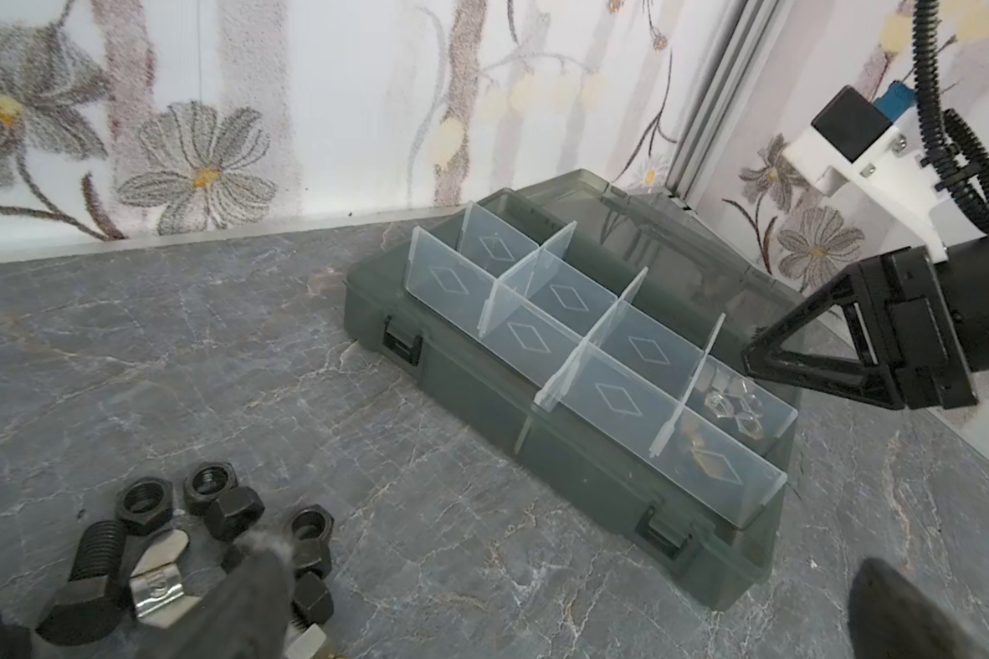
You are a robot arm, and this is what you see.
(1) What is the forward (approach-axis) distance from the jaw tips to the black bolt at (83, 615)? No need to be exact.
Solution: 7 cm.
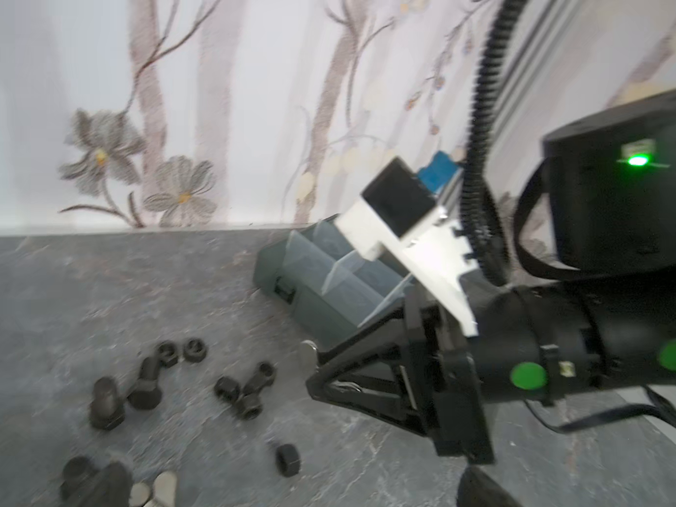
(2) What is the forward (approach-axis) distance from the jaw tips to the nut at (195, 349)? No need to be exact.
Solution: 20 cm.
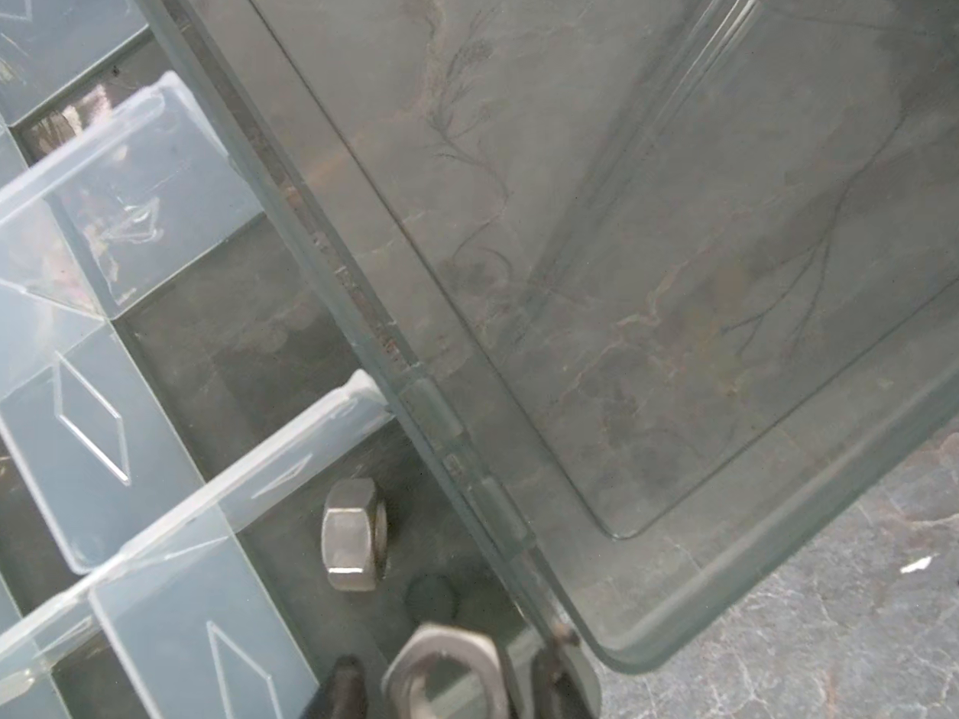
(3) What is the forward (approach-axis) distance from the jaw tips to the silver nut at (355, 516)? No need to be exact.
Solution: 4 cm.
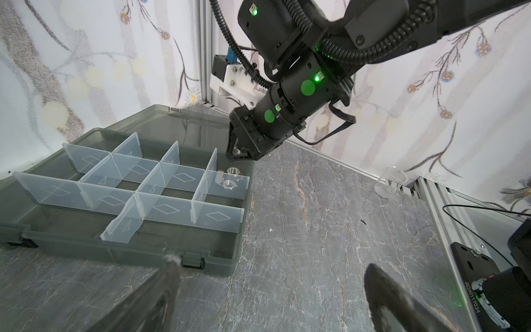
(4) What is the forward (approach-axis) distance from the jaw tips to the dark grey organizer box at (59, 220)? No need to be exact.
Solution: 14 cm.
